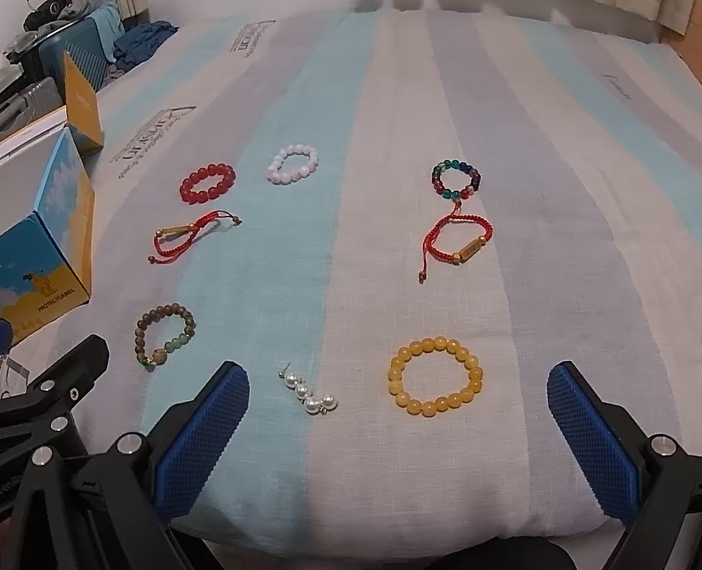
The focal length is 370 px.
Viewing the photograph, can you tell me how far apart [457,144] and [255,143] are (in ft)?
0.929

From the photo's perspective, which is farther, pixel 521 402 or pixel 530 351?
pixel 530 351

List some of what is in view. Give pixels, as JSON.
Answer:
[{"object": "short pearl strand", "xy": [310, 394]}, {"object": "yellow bead bracelet", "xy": [435, 376]}]

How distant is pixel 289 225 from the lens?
1.199ft

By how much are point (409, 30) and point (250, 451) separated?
1.053 metres

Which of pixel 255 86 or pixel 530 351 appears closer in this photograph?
pixel 530 351

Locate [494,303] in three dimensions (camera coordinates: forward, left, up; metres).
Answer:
(0.290, -0.119, -0.016)

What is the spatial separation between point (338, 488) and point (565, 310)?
0.232 m

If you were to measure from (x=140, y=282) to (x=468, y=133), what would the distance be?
459 mm

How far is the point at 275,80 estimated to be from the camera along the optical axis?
0.673 metres

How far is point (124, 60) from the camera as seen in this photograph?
0.930m

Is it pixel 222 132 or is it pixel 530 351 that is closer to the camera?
pixel 530 351

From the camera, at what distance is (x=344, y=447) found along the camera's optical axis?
0.231 metres

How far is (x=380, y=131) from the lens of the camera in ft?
1.590

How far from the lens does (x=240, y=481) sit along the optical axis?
220 millimetres

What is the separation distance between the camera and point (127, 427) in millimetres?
244

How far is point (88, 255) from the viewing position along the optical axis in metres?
0.357

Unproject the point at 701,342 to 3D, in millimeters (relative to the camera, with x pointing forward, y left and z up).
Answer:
(232, -334, -64)
